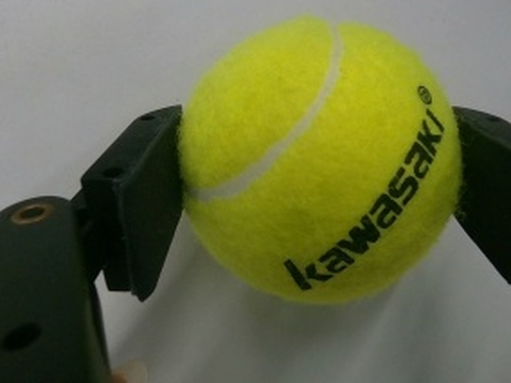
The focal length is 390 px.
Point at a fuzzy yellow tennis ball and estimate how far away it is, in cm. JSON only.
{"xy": [319, 141], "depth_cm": 6.4}
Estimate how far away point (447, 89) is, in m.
0.16
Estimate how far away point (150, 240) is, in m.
0.08
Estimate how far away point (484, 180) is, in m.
0.09
